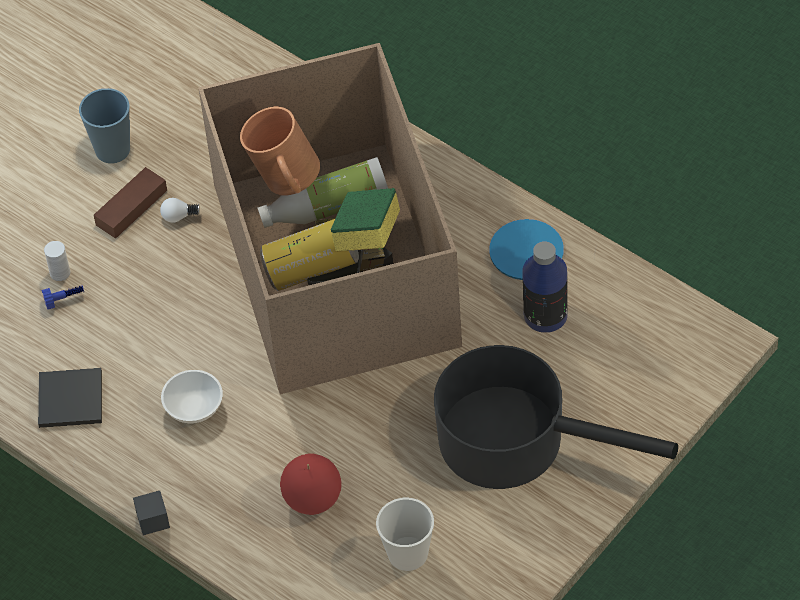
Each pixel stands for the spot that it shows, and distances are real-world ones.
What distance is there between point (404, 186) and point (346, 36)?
1.237 m

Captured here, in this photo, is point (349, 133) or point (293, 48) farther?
point (293, 48)

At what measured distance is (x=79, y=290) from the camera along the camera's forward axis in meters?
4.190

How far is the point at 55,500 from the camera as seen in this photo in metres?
4.883

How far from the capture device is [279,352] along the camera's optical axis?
4013 millimetres

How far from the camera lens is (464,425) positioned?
159.08 inches

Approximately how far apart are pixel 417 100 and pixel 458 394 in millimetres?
1376

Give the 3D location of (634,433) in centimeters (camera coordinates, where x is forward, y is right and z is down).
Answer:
(389.0, 30.4, 17.3)

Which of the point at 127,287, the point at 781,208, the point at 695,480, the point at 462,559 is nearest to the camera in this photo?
the point at 462,559

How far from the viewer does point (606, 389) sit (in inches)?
160.17

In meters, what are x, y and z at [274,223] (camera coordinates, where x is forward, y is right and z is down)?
(4.260, -0.178, -0.109)

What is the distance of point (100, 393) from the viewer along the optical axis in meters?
4.095

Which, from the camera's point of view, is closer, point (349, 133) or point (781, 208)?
point (349, 133)

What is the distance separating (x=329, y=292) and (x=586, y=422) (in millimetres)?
378

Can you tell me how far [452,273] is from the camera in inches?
156.70

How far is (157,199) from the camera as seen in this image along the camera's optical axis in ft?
14.104

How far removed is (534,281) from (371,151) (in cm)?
40.7
